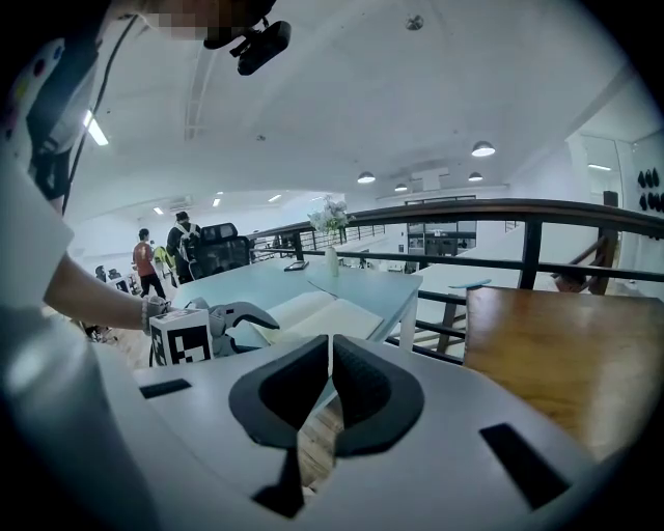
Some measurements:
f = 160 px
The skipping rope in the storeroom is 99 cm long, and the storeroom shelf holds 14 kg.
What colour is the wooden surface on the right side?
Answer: It is a warm golden brown.
farther from camera: the notebook at <310, 313> than the point at <225, 187>?
Answer: Nope.
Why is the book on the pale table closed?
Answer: The book on the table is actually lying open.
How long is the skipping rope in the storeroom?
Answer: The skipping rope is 99 cm long.
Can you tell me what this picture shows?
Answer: A fisheye view past a dark gripper shows an open book and a vase of flowers on a pale table beside a railing, with people standing in the background of a bright indoor space.
